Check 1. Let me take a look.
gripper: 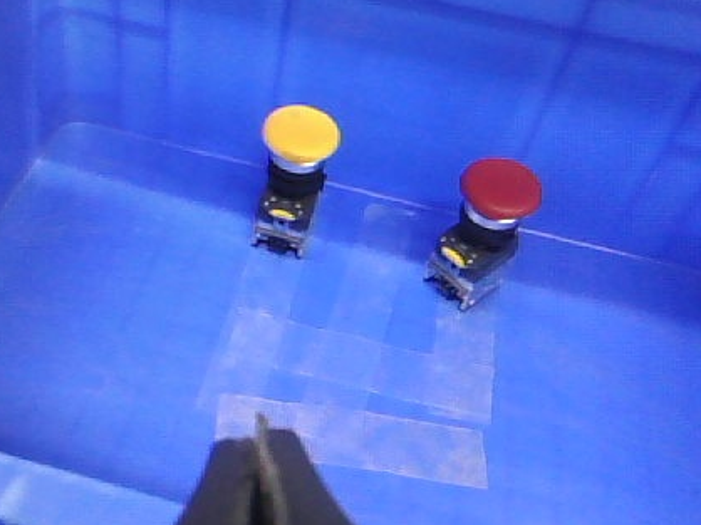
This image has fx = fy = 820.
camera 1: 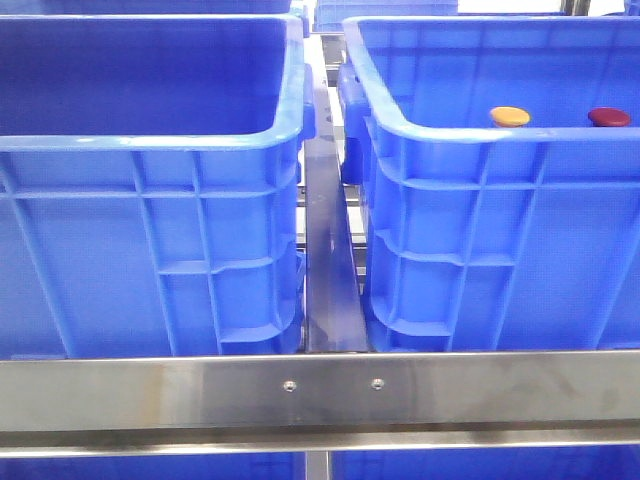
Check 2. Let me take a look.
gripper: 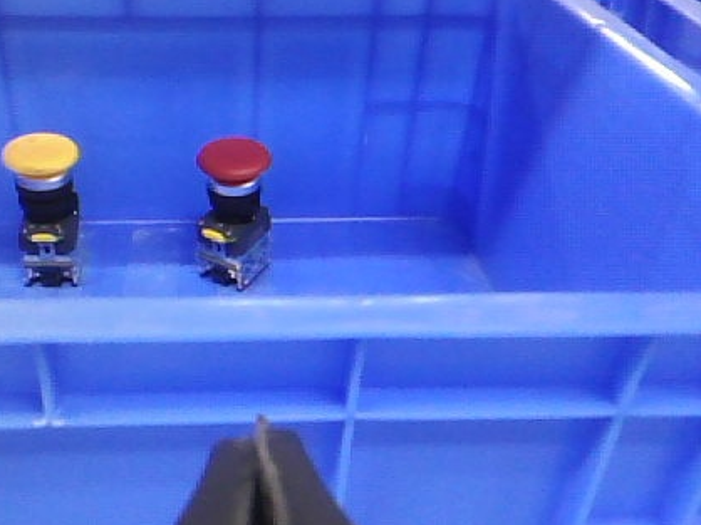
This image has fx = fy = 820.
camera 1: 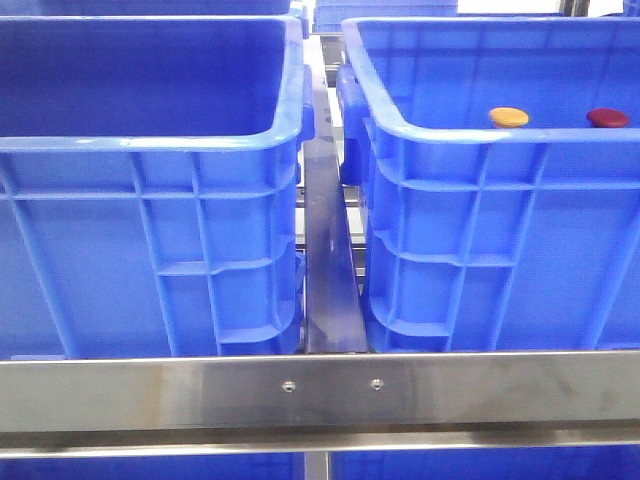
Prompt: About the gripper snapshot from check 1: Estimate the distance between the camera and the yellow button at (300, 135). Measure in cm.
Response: 40.6

